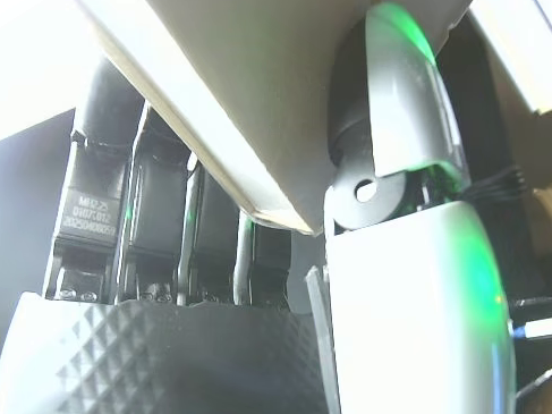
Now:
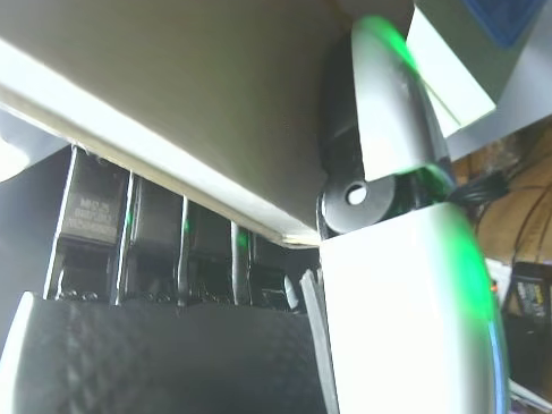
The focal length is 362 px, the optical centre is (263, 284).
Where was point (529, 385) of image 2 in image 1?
out of view
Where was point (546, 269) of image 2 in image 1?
out of view
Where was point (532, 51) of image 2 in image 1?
out of view
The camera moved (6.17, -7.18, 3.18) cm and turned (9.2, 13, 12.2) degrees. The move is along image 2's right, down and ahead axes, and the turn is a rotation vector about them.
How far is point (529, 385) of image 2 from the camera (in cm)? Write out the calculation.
In image 1: out of view, so can't triangulate
Depth ≈ 78.4 cm
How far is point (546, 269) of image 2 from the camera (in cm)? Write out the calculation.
In image 1: out of view, so can't triangulate
Depth ≈ 64.1 cm
